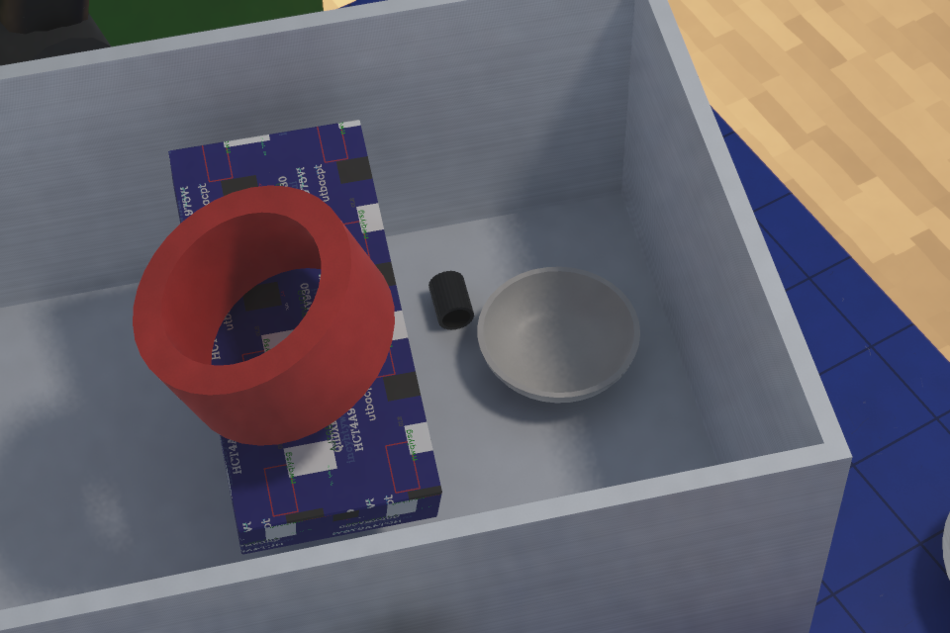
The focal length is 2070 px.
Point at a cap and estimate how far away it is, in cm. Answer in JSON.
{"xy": [451, 300], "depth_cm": 107.3}
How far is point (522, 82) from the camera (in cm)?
105.1
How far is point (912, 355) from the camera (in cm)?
107.6
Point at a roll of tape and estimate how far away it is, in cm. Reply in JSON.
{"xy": [227, 271], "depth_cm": 93.4}
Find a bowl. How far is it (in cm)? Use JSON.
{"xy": [558, 333], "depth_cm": 107.8}
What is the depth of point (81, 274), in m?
1.09
